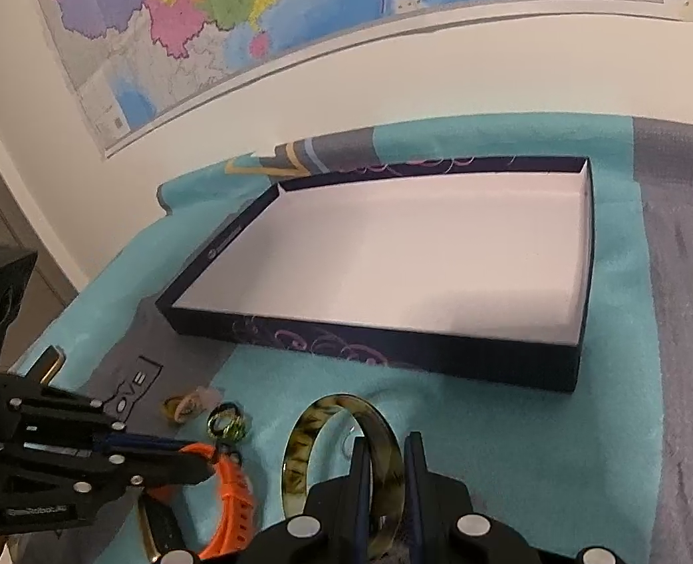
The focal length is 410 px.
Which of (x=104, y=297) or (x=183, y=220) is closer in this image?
(x=104, y=297)

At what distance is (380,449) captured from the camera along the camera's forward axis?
107 millimetres

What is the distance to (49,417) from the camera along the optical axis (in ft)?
0.536

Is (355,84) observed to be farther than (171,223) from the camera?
No

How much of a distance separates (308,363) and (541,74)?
310 mm

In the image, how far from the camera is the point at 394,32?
34.3 cm

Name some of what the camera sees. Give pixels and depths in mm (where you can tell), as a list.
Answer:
- tortoiseshell bangle (310, 432)
- tray (368, 347): 202 mm

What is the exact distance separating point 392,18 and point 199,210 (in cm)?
38.0

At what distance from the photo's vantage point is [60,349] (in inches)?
15.63

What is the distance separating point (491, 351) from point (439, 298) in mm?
74

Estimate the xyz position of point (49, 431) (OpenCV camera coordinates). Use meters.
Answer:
(-0.161, 0.070, 0.164)

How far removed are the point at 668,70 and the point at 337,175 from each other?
31.7cm

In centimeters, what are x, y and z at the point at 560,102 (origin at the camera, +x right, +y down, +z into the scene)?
(18.4, -17.0, 30.6)

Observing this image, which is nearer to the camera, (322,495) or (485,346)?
(322,495)

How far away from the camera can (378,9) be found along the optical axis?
1.091ft

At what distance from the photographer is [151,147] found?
0.635 metres

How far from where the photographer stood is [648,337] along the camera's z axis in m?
0.159

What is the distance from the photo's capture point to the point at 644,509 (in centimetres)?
10.2
